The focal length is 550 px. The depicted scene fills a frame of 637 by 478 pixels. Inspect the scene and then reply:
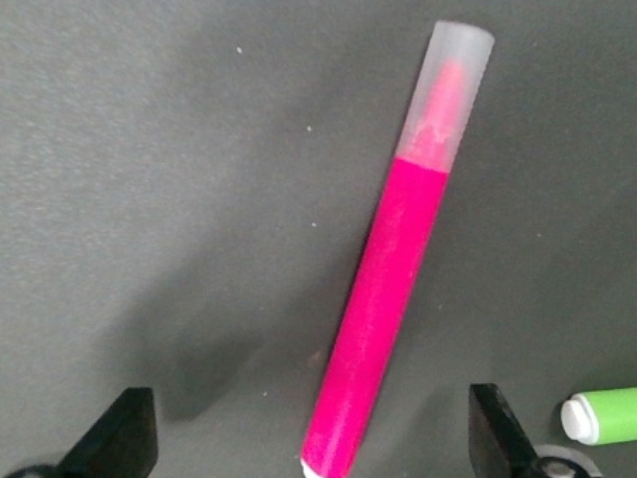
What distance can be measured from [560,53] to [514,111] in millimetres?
20

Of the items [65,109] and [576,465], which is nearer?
[576,465]

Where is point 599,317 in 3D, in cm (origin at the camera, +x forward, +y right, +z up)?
(17.0, 9.0, -2.5)

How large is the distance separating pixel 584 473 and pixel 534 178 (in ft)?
0.269

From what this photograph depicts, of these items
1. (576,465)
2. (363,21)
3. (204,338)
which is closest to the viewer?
(576,465)

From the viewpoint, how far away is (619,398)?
17.0 cm

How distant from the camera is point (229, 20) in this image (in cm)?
13.8

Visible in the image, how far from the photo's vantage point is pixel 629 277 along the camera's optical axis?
0.548 ft

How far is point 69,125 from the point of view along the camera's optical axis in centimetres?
14.2

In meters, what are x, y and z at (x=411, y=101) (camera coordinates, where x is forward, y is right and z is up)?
(0.144, 0.025, 0.037)

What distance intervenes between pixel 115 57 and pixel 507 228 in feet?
0.385

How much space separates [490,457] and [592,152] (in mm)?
91

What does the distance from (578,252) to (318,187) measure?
0.082 metres

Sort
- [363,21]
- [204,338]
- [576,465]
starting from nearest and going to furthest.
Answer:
[576,465] → [363,21] → [204,338]

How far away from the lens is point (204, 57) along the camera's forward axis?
0.140 metres

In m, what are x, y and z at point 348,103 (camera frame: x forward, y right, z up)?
(0.146, 0.008, 0.036)

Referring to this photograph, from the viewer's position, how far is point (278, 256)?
0.156 metres

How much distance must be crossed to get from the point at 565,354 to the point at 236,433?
0.106 m

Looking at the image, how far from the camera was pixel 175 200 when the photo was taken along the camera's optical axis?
14.9 cm

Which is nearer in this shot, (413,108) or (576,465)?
(576,465)

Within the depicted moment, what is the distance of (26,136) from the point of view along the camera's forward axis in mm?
142

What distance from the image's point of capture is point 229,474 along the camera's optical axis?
0.569ft
